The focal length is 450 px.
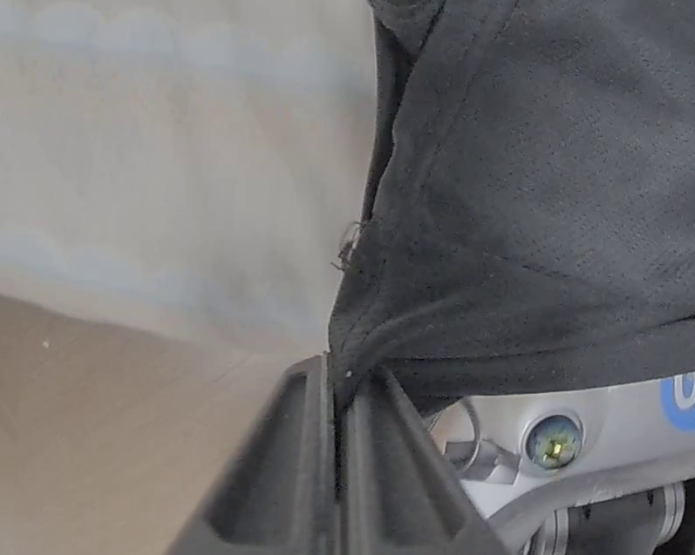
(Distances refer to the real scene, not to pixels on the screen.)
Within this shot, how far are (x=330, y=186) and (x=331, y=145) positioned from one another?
0.013 m

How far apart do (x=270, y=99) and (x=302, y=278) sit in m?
0.055

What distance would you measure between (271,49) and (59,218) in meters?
0.087

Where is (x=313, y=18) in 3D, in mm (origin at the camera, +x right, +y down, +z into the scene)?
(-11, -80, 125)

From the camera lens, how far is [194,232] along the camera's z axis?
133 mm

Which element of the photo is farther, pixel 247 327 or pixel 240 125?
pixel 247 327

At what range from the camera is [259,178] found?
0.131 m

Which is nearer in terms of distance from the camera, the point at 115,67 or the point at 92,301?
the point at 115,67

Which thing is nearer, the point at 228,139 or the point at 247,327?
the point at 228,139

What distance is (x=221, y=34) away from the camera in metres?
0.123

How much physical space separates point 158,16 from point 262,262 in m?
0.086

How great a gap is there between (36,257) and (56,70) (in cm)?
6.3

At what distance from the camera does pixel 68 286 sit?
140 millimetres

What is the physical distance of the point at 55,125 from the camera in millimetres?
122

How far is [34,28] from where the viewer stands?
115 mm

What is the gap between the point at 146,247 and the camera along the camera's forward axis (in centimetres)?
13.4

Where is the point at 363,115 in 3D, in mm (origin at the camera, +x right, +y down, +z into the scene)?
(5, -49, 131)

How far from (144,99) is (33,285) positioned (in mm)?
77

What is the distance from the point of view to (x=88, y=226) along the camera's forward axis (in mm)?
131

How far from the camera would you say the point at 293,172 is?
0.132 meters

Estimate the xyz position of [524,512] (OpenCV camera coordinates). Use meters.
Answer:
(0.135, 0.190, 0.342)
